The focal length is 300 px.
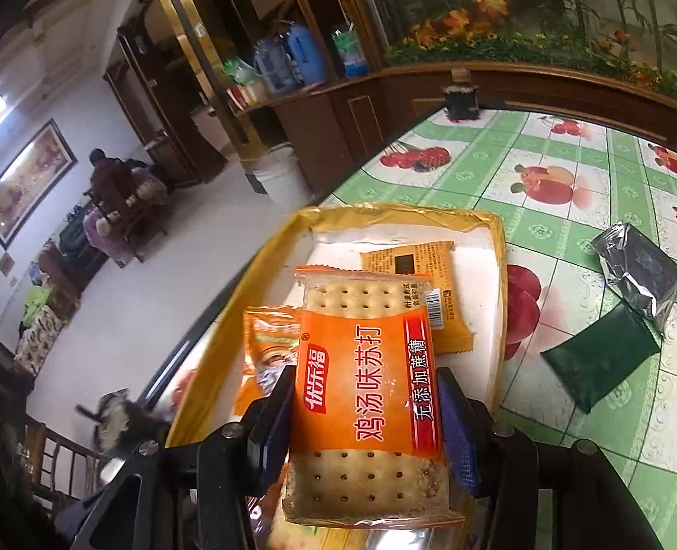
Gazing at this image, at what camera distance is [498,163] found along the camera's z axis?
12.41 inches

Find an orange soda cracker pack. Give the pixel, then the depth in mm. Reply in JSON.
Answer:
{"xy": [368, 398], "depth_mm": 99}

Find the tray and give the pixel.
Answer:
[497,272]

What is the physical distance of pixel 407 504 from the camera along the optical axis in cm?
7.4

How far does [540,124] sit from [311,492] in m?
0.537

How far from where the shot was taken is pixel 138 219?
2.506 metres

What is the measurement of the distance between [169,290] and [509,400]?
226.9 centimetres

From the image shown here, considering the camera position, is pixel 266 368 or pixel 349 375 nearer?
pixel 349 375

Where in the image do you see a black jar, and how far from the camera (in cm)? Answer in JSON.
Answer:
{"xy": [460, 99], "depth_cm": 41.1}

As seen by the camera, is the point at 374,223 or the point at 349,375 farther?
the point at 374,223

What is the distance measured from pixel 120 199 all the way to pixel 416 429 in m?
3.160

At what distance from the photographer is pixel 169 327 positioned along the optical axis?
1.678 meters

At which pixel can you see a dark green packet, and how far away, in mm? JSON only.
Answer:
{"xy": [598, 361], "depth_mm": 130}

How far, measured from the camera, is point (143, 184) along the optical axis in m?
2.514

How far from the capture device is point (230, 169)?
3.272m

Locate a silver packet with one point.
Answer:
[642, 269]

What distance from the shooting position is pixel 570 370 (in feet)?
0.447

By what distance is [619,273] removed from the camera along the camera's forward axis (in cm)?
14.6

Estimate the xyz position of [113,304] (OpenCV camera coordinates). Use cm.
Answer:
(-220.3, 23.5, 229.4)

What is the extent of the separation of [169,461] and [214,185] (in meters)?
3.526

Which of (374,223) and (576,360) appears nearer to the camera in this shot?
(576,360)

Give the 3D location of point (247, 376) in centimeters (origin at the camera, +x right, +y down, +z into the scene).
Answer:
(-6.5, 7.0, 19.6)

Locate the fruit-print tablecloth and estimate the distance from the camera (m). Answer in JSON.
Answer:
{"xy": [577, 188], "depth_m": 0.242}
